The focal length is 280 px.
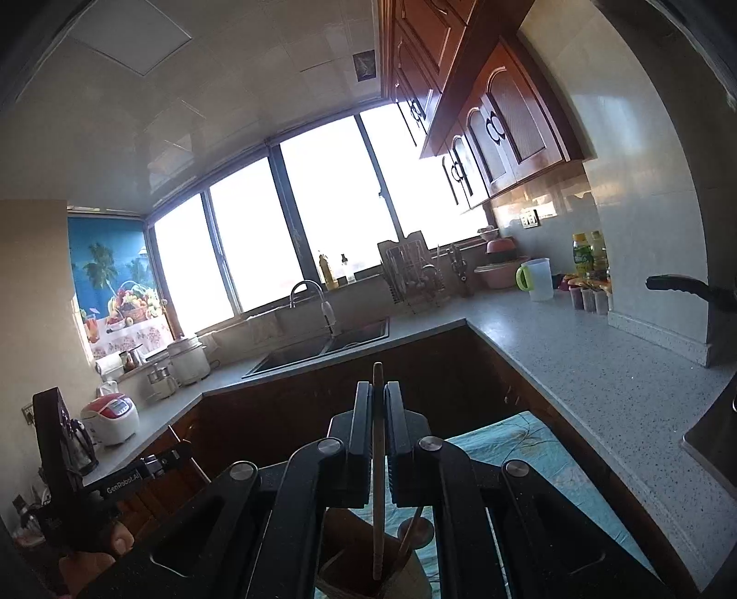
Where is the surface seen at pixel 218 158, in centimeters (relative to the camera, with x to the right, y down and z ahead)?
(-119.7, -121.3, 168.7)

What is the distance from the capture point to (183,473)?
968 mm

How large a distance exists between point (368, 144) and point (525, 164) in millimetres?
1368

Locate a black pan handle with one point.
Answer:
(682,286)

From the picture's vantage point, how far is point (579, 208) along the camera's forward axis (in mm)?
851

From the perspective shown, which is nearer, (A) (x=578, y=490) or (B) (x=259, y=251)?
(A) (x=578, y=490)

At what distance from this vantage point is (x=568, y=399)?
43.0 centimetres

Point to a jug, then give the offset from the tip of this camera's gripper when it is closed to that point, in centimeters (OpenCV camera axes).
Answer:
(537, 279), offset (65.7, -18.6, 87.5)

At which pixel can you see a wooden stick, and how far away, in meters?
(378, 507), 0.112 meters

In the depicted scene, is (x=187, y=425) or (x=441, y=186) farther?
(x=441, y=186)

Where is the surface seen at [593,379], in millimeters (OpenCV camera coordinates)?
(449, 129, 443)

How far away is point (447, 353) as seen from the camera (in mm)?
1212

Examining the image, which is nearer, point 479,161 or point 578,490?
point 578,490

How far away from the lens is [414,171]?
177.1 cm

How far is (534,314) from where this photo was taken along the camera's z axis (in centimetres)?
91.8

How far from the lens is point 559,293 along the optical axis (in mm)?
1024

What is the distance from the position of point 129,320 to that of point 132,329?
7.4 centimetres

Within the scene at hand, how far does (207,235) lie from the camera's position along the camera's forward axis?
1.907 metres

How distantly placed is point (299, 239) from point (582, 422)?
74.66 inches

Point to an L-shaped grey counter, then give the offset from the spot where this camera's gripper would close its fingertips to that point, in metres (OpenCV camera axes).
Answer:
(599, 378), offset (0.460, 0.091, 0.306)

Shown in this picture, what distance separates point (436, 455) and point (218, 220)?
7.700ft
